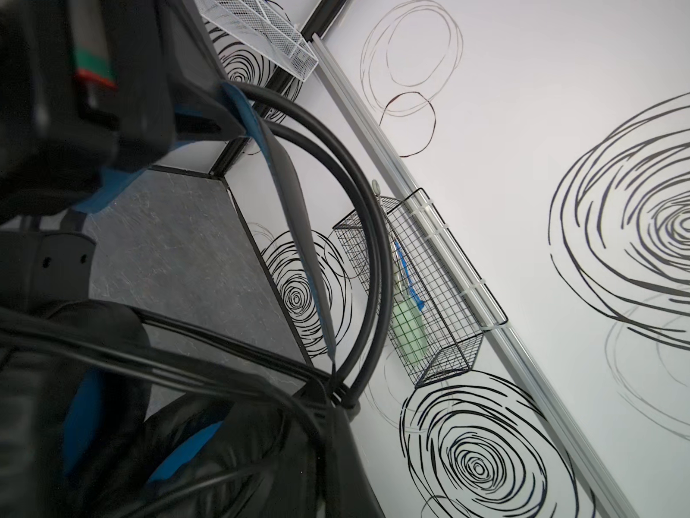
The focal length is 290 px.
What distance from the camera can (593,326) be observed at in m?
0.479

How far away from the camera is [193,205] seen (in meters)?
0.677

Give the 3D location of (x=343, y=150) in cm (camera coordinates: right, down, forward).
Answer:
(-0.1, -4.9, 14.1)

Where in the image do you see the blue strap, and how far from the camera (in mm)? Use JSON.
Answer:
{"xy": [236, 104], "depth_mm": 120}

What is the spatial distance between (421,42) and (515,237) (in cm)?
38.4

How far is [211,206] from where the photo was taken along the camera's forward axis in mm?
722

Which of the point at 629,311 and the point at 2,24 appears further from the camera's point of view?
the point at 629,311

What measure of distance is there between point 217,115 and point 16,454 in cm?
13.4

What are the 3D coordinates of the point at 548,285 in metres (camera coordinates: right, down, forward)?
(0.325, 0.040, 0.502)

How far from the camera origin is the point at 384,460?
67.1cm

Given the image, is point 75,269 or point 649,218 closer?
point 75,269

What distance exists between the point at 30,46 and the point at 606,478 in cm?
70.3

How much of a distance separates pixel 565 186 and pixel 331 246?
0.447 meters

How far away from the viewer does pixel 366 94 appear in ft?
2.075

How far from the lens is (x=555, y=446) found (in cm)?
51.8

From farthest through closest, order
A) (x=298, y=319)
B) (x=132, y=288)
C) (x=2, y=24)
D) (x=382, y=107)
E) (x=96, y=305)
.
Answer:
(x=298, y=319) > (x=382, y=107) > (x=132, y=288) > (x=96, y=305) > (x=2, y=24)

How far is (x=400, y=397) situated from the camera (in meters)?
0.649

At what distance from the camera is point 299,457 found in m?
0.070
